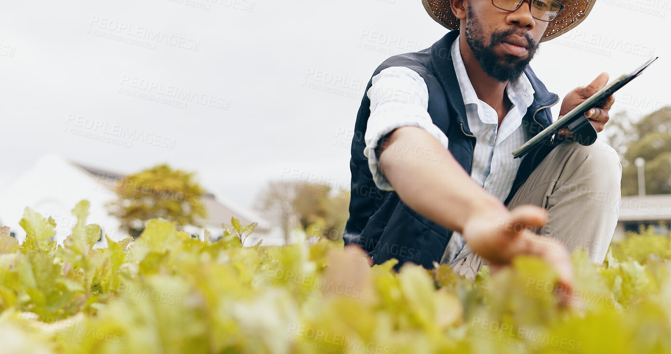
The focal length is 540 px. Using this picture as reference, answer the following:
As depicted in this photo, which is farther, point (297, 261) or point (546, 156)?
point (546, 156)

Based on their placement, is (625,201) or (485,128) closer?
(485,128)

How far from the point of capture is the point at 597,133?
8.04 feet

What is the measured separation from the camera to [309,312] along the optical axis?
0.72 metres

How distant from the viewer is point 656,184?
135 feet

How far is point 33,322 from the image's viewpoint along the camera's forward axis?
106cm

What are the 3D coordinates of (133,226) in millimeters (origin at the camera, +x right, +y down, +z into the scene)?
(-10962, 2687, 30848)

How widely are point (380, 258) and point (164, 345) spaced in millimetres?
2003

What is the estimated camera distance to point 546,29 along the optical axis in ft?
10.8

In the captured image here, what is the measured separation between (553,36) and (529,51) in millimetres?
850

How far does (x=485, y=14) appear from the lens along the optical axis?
268 cm

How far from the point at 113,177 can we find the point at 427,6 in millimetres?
42252

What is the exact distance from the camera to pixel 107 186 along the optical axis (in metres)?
32.4

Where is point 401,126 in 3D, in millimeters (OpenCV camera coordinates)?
(186, -143, 1512)

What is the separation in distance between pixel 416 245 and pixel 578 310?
1.82 m

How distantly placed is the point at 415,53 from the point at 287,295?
235 cm

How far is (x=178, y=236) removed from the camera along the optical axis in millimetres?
1379

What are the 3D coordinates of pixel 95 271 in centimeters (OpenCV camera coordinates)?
(-53, 21, 126)

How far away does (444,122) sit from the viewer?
244 centimetres

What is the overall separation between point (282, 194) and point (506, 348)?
38.3 metres

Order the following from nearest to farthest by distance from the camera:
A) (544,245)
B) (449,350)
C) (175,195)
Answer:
(449,350) < (544,245) < (175,195)

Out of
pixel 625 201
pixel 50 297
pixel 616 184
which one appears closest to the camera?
pixel 50 297
